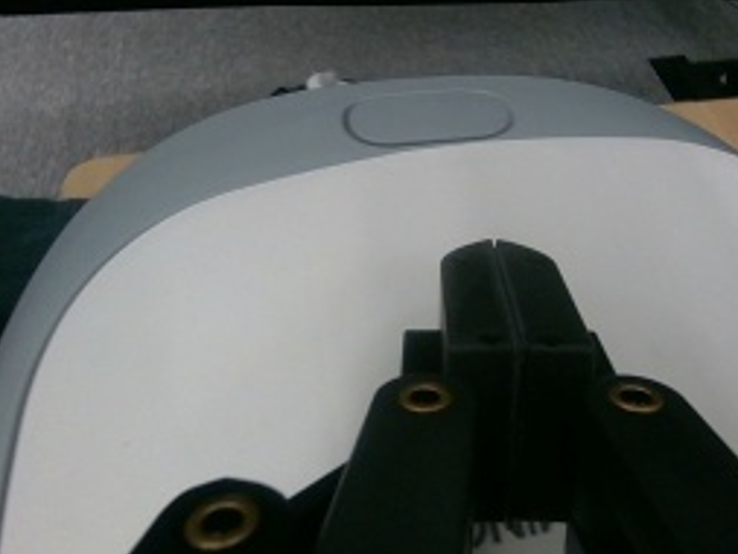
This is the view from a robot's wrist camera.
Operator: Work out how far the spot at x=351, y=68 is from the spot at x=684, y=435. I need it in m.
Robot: I'd say 1.469 metres.
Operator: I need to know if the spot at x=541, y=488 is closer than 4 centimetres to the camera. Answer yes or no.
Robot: no
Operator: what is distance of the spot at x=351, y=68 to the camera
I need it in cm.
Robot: Maybe 144.8 centimetres.
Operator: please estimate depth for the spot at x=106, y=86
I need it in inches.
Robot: That's 55.5 inches.
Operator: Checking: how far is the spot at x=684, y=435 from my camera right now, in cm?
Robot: Roughly 6.5 centimetres from the viewpoint.
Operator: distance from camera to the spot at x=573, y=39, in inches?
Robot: 60.7 inches, roughly.
